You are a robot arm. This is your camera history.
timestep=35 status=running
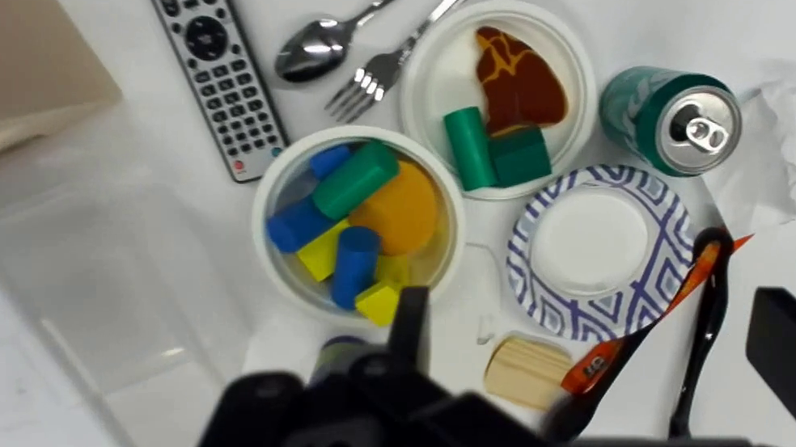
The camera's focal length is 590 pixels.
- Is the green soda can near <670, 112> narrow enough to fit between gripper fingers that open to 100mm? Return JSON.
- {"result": true}
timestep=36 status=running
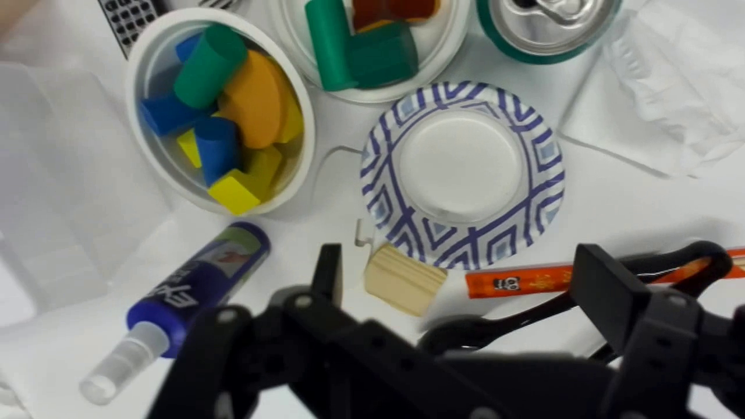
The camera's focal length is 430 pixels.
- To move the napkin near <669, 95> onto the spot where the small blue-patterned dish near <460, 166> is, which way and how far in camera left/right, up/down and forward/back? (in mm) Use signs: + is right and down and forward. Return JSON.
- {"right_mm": -134, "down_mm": 43, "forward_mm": 50}
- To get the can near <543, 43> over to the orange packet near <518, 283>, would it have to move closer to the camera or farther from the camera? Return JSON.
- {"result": "farther"}
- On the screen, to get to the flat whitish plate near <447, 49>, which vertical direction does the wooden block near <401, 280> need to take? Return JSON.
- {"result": "up"}
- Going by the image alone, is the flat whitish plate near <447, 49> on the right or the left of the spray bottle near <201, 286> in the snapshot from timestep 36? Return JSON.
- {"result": "right"}
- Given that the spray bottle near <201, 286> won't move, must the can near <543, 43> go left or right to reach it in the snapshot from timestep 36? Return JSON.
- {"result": "left"}
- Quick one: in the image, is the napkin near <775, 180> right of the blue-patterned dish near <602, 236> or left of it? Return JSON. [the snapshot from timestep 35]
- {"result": "right"}
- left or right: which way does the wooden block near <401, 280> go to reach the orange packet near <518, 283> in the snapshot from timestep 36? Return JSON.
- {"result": "right"}
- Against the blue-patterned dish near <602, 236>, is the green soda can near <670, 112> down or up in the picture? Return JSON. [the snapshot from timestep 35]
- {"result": "up"}
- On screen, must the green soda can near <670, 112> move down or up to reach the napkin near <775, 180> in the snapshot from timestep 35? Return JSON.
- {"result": "down"}
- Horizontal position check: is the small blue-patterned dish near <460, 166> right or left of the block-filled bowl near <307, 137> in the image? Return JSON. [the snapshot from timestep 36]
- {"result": "right"}
